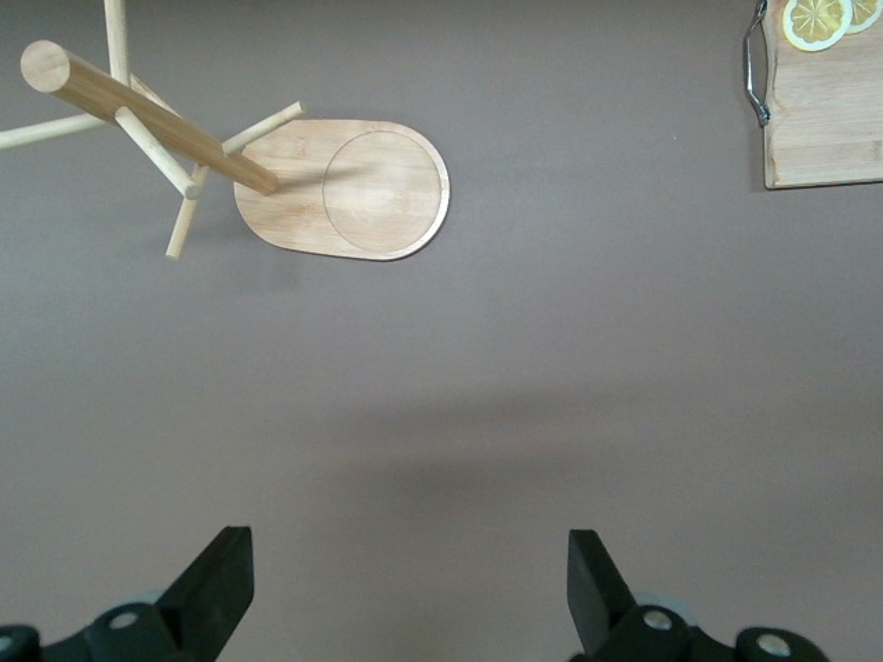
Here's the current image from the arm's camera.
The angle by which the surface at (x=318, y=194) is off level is 0 degrees.
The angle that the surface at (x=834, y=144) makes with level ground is 2 degrees.
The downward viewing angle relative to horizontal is 85 degrees.
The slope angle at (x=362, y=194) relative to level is 1 degree.
